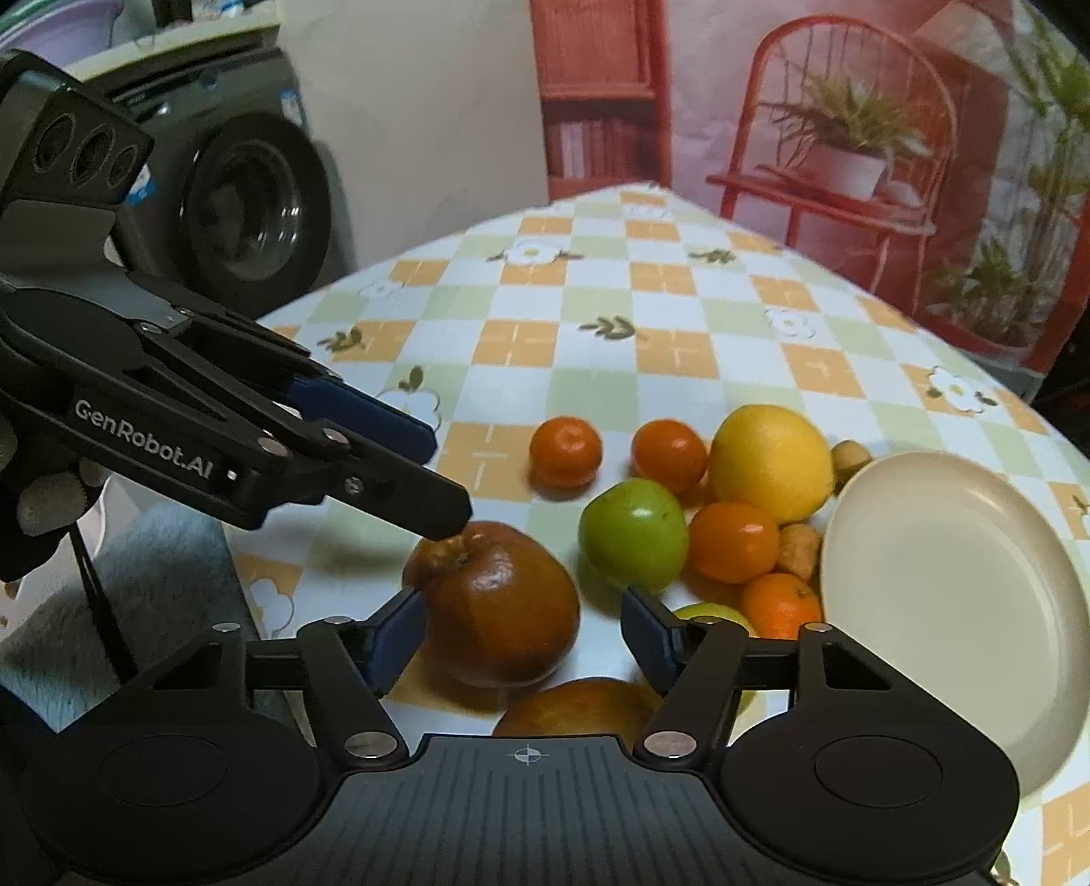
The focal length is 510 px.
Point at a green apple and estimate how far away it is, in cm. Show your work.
Pixel: (633, 533)
Opposite edges: (598, 496), (678, 576)
Span in the image = √((678 - 598)² + (576 - 496)²) = 113 px
Actual span ≈ 4.6 cm
Depth = focal length · actual span / span in the image = 510 · 4.6 / 113 = 20.8 cm
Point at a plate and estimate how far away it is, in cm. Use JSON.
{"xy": [944, 570], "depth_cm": 19.1}
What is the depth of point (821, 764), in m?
0.04
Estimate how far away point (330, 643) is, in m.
0.09
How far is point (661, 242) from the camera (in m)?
0.44
